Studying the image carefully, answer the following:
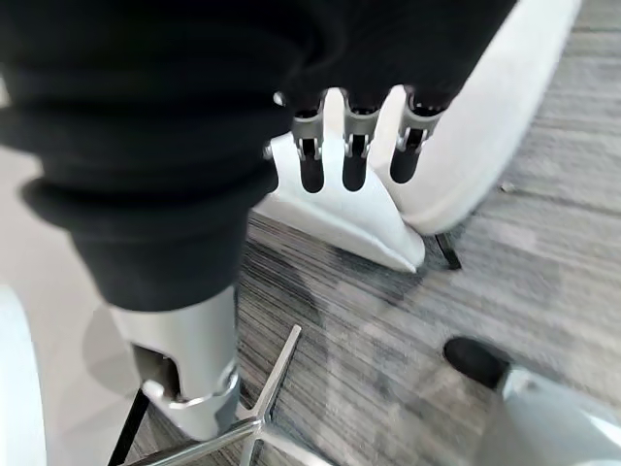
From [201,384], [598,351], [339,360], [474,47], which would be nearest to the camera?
[474,47]

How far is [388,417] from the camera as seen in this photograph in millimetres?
621

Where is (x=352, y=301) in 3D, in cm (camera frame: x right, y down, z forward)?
(13.0, 12.9, 70.9)

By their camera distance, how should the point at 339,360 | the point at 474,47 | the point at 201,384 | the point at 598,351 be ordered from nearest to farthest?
1. the point at 474,47
2. the point at 201,384
3. the point at 598,351
4. the point at 339,360

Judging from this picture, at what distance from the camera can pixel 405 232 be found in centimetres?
46.3

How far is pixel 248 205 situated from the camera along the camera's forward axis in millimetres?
63

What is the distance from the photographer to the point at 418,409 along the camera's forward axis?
0.596 m

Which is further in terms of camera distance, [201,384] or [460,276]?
[460,276]

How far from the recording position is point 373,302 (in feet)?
2.240

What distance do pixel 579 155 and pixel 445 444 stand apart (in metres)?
0.580

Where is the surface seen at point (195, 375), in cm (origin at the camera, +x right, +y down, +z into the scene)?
(-2.6, 3.3, 7.8)

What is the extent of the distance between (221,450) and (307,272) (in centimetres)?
54.1

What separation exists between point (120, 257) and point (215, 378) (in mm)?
43

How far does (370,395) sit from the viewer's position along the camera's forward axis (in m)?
0.649

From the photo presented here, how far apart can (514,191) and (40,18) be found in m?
0.719

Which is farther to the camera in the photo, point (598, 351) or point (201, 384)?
point (598, 351)

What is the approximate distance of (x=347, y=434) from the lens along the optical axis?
25.83 inches

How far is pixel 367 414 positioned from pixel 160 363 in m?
0.683

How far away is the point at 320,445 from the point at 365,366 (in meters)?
0.206

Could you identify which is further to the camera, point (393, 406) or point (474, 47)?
point (393, 406)

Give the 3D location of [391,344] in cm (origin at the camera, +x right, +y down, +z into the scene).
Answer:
(20.0, 20.7, 64.7)

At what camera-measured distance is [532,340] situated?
20.80 inches

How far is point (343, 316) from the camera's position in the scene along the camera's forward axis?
715 millimetres
